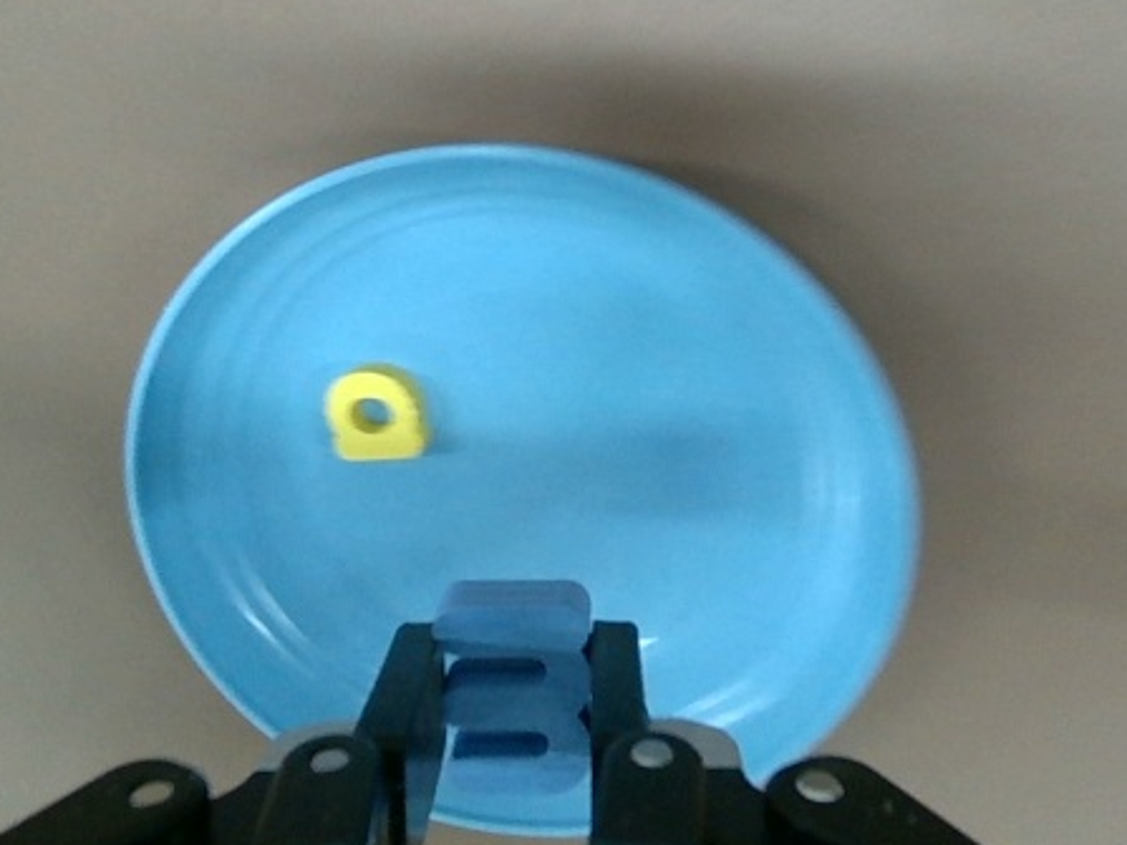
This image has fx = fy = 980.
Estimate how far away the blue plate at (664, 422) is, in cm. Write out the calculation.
True size ~ 19.2 cm
Edge pixels: (132, 415), (913, 487)
Size in the image = sqrt((913 - 132)**2 + (487 - 415)**2) = 784 px
Depth = focal length * true size / size in the image = 980 * 19.2 / 784 = 24.0 cm
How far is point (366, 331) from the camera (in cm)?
25.0
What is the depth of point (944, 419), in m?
0.247
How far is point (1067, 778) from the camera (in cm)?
28.1
